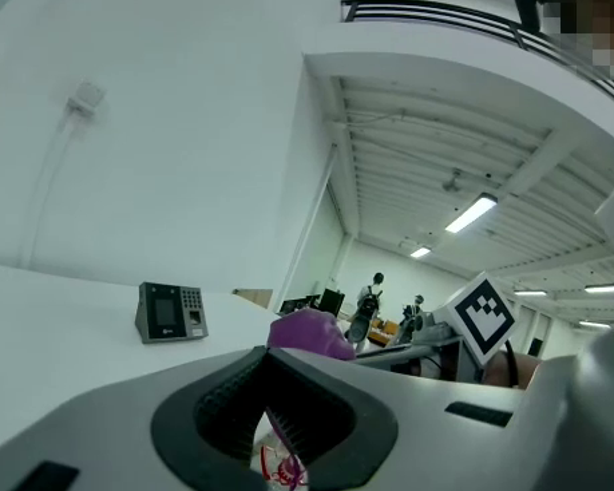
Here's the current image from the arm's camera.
* **d_depth(the surface at x=270, y=232, the surface at x=147, y=121):** 104 cm.
* **measured depth of the surface at x=126, y=135:** 42 cm.
* **the surface at x=312, y=206 vs the surface at x=149, y=133 nearer:** The surface at x=149, y=133.
* **shallower of the surface at x=179, y=286 and the surface at x=284, y=119:** The surface at x=179, y=286.
